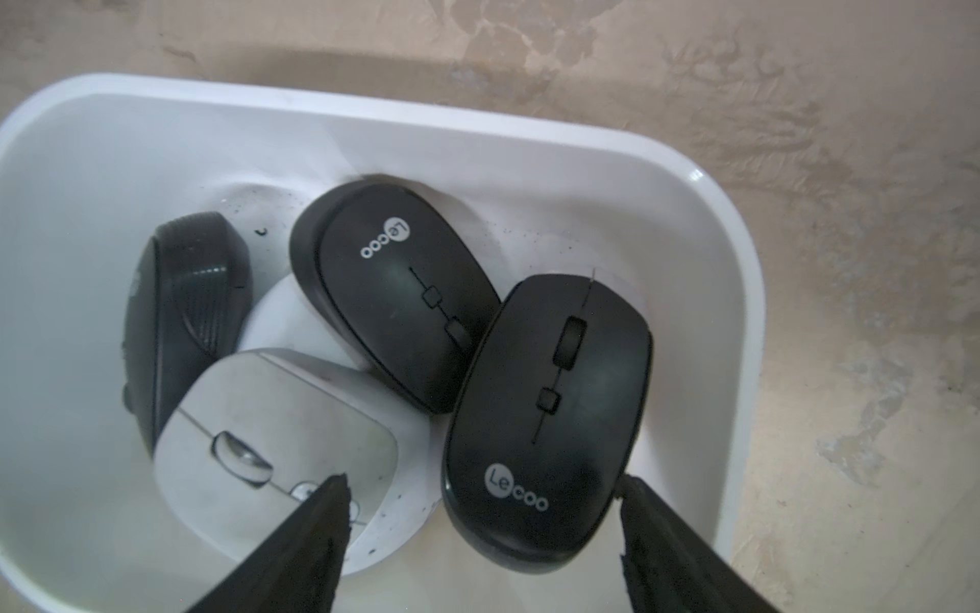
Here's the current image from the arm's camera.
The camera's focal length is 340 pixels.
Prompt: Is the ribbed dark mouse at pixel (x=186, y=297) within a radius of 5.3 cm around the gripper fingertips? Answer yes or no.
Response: No

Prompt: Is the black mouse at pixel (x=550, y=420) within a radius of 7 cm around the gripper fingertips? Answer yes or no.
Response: Yes

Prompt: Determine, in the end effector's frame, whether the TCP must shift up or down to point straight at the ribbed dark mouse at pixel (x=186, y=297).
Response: Up

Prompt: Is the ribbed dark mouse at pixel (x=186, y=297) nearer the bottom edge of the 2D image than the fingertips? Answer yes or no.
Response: No

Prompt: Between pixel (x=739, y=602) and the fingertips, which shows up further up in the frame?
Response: The fingertips

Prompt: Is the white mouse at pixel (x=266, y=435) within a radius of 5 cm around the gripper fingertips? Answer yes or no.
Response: No

